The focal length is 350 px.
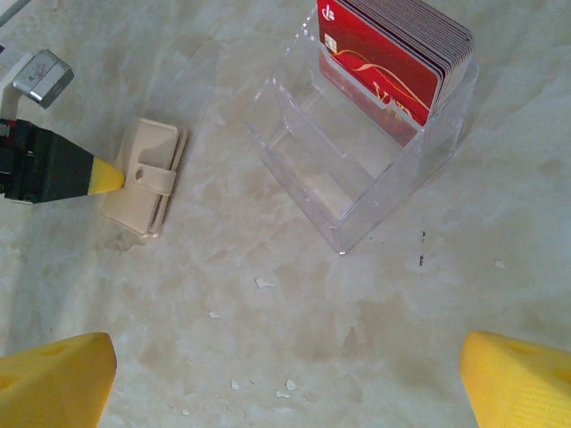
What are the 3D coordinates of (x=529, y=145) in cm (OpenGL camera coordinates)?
(13.5, 4.0, -19.2)

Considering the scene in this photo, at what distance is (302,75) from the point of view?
27.4cm

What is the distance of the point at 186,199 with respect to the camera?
31.4cm

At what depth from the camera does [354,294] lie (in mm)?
226

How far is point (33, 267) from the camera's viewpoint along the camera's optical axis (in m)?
0.423

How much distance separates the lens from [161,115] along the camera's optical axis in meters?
0.350

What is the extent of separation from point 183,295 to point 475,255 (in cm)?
22.3

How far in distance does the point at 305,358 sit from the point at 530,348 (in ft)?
0.571

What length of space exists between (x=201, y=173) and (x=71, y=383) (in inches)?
9.70

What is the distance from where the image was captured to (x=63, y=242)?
1.312 ft

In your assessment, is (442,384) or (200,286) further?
(200,286)

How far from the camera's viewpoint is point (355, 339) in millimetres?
222

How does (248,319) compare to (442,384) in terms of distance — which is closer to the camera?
(442,384)

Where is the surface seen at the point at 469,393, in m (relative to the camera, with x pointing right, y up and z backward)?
(0.048, -0.046, -0.091)

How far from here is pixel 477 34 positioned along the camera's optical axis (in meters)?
0.214

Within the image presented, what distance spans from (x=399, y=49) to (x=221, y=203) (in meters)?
0.185

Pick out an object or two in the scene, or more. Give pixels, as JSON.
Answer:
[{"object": "clear stand", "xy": [349, 187]}]

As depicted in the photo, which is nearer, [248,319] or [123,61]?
[248,319]
